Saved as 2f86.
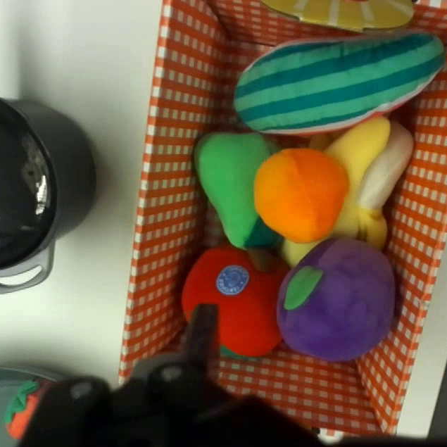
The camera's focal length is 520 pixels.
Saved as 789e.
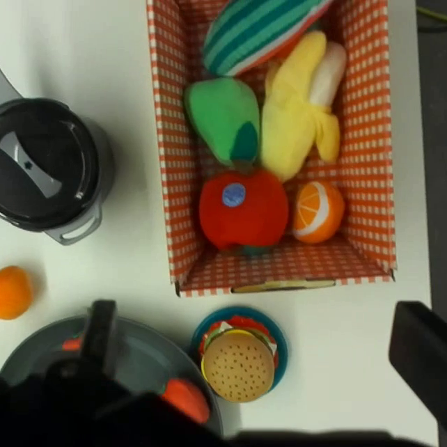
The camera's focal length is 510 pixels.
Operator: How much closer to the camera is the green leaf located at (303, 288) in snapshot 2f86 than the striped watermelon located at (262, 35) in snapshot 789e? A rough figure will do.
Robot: 0.09 m
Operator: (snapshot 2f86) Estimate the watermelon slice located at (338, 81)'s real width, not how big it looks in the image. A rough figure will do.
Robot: 0.04 m
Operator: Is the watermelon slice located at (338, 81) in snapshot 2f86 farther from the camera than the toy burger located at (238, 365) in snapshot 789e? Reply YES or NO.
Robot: NO
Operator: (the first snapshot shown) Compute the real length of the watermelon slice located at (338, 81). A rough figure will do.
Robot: 0.12 m
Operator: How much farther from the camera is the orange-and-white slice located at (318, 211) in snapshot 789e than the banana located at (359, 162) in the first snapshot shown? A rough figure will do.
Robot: 0.15 m
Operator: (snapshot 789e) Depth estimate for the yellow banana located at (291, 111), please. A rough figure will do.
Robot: 0.43 m
